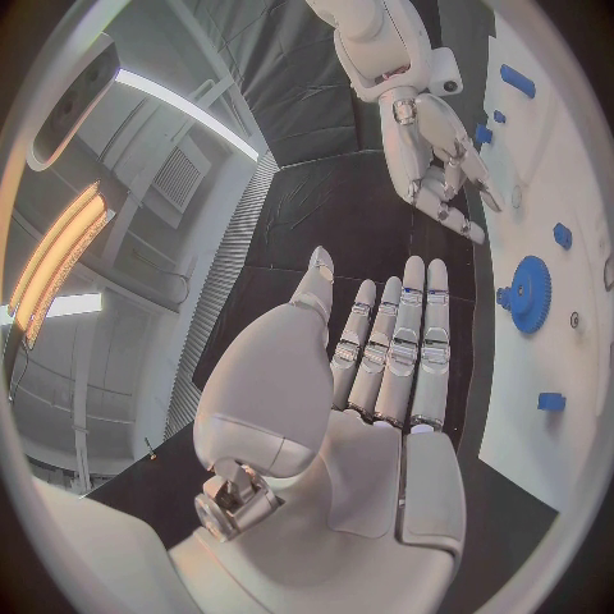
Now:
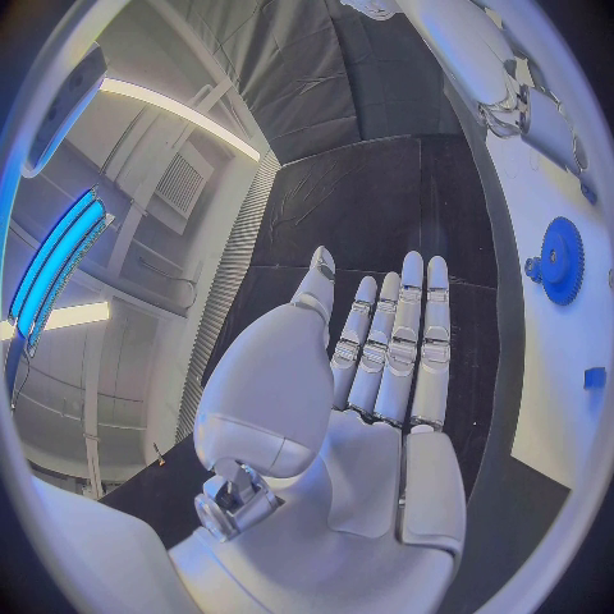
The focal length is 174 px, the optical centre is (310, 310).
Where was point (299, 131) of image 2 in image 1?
[299, 135]
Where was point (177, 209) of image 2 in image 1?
[173, 202]
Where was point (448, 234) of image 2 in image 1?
[438, 248]
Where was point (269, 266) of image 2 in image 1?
[263, 267]
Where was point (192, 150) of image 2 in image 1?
[191, 144]
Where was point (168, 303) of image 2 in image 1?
[160, 298]
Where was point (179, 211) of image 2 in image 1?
[175, 205]
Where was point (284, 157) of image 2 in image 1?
[283, 160]
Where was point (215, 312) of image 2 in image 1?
[208, 310]
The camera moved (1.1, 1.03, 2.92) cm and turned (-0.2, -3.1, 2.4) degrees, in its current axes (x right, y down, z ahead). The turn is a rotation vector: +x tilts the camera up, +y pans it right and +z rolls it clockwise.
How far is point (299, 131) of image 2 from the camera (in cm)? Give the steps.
Same point in image 1: (299, 135)
Lens distortion: small
Without the rotation = (299, 135) rotated by (0.2, 3.1, -2.4) degrees = (301, 135)
Shift in y = 135 − 131 = 4 px, too small to triangulate
Depth ≈ 104.1 cm
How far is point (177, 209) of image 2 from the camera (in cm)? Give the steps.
Same point in image 1: (173, 202)
Lens distortion: too large to triangulate
Depth ≈ 165.5 cm
